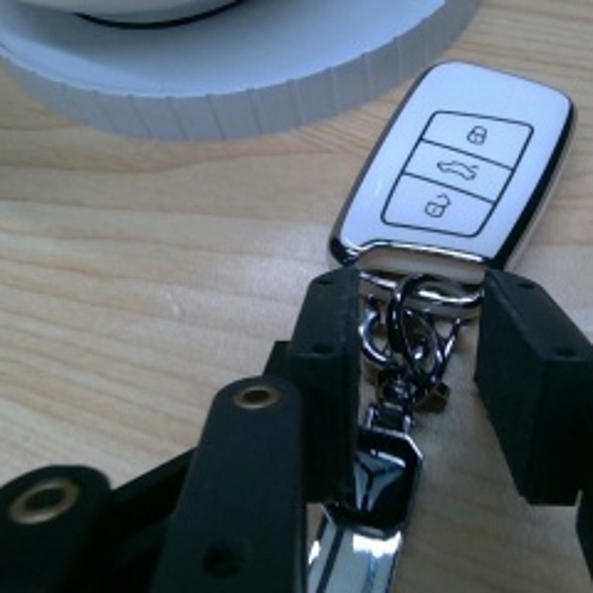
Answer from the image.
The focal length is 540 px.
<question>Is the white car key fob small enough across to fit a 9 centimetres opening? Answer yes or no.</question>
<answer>Yes</answer>
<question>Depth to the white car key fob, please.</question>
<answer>11.1 centimetres</answer>
